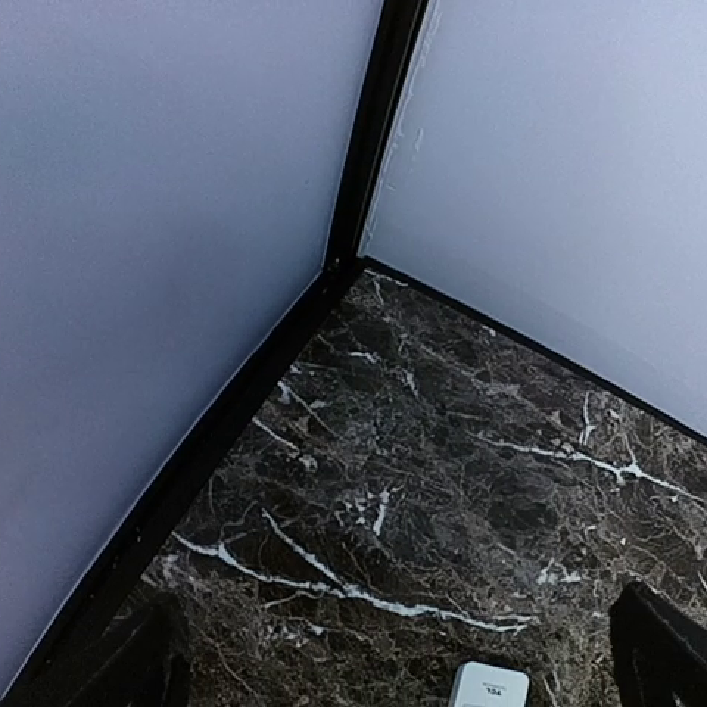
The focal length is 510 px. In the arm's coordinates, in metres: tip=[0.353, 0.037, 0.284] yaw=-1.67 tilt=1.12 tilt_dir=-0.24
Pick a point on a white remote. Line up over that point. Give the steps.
White remote: at (482, 685)
Spot straight below the gripper: (295, 674)
Error right in the image ≈ 0.131 m
Error up in the image ≈ -0.008 m
Image right, in the arm's axes = (cos(yaw), sin(yaw)) = (cos(-1.67), sin(-1.67)) = (-0.099, -0.995)
Image up, in the arm's axes = (-sin(yaw), cos(yaw)) = (0.995, -0.099)
Move = error right · image right + error up · image up = 0.131 · (-0.099, -0.995) + (-0.008) · (0.995, -0.099) = (-0.021, -0.130) m
Target = tip + move = (0.353, 0.037) + (-0.021, -0.130) = (0.332, -0.093) m
Length of the move = √((-0.021)² + (-0.130)²) = 0.132 m
Lined up before the move (within 0.02 m)? 0.132 ≥ 0.02, so no
